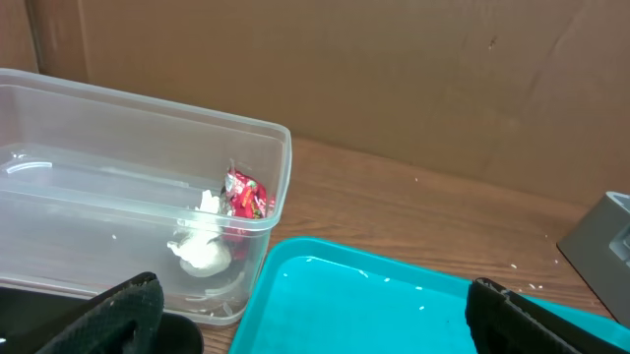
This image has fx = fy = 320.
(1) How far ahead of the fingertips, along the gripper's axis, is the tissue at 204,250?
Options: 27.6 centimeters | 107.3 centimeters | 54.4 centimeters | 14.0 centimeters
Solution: 14.0 centimeters
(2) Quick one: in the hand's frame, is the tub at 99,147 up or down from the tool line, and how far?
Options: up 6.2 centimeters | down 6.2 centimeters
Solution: down 6.2 centimeters
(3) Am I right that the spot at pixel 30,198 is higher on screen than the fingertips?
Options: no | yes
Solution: yes
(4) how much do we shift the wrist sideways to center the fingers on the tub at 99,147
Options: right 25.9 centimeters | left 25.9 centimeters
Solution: left 25.9 centimeters
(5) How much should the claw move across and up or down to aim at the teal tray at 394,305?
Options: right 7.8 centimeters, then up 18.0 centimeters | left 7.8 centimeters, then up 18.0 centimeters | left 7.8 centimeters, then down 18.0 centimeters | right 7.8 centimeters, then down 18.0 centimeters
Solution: right 7.8 centimeters, then down 18.0 centimeters
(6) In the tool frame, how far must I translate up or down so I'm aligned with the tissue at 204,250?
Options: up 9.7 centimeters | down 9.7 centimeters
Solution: down 9.7 centimeters
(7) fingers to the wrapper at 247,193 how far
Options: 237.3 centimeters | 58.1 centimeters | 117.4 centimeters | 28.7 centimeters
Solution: 28.7 centimeters
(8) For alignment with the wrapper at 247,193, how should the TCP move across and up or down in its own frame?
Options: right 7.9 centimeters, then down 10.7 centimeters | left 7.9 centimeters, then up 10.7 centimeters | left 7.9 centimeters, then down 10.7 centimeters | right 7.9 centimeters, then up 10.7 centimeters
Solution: left 7.9 centimeters, then down 10.7 centimeters
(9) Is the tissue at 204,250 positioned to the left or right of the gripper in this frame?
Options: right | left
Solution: left
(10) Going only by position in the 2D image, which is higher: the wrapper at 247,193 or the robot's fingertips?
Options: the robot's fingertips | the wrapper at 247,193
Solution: the wrapper at 247,193
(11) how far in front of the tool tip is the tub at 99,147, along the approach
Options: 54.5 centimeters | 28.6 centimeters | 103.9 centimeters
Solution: 28.6 centimeters
